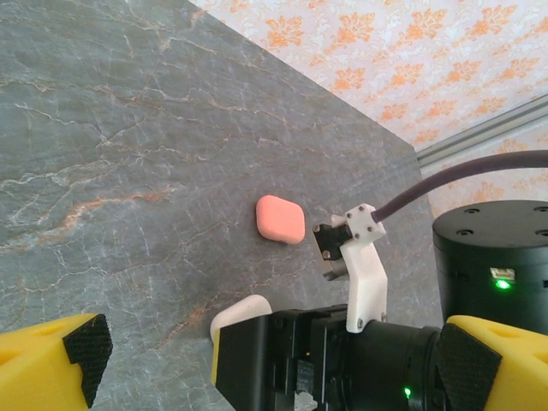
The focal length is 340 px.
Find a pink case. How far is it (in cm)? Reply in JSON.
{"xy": [281, 219], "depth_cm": 33.6}
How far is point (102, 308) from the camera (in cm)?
21.8
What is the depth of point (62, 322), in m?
0.086
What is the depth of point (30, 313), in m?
0.192
